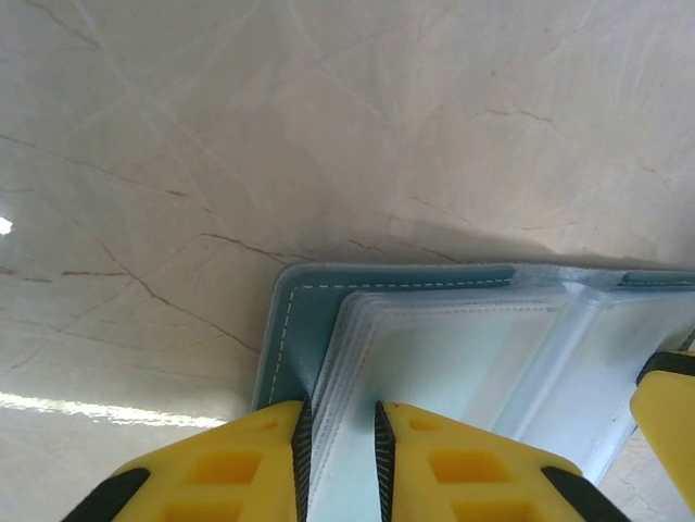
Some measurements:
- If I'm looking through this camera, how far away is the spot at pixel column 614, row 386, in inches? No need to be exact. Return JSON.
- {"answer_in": 5}
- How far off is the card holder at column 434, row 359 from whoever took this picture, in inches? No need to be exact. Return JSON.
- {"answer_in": 4}
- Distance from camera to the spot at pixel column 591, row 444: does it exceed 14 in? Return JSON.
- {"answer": false}
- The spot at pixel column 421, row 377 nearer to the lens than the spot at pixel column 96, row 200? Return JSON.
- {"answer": false}
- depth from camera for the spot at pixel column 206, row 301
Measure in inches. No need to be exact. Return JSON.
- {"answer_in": 3}
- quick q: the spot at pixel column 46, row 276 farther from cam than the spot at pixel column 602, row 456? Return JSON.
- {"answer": false}
